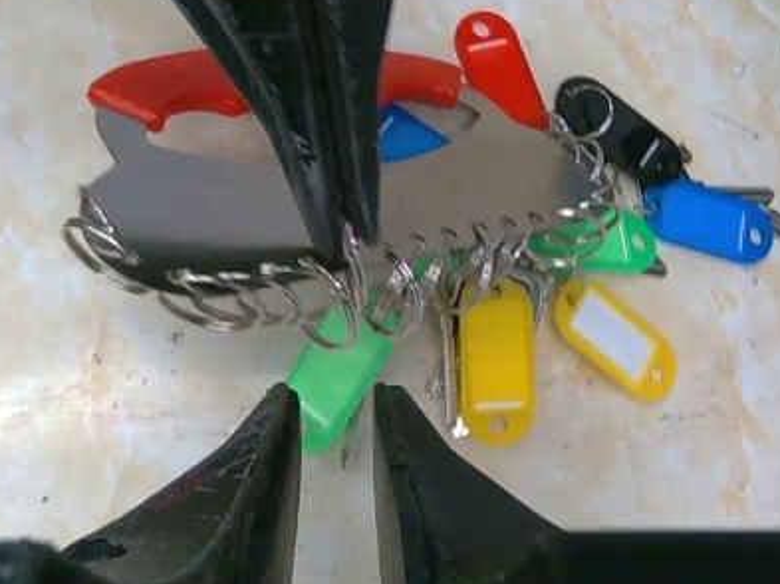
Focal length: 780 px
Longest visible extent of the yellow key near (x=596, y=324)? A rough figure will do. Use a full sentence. Based on the photo, the length of the yellow key near (x=596, y=324) is estimated at 5 cm.
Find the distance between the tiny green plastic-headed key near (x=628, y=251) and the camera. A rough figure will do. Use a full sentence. In this image, the depth of the tiny green plastic-headed key near (x=628, y=251) is roughly 24 cm.
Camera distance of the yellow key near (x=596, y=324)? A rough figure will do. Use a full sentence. By my estimate, the yellow key near (x=596, y=324) is 24 cm from the camera.
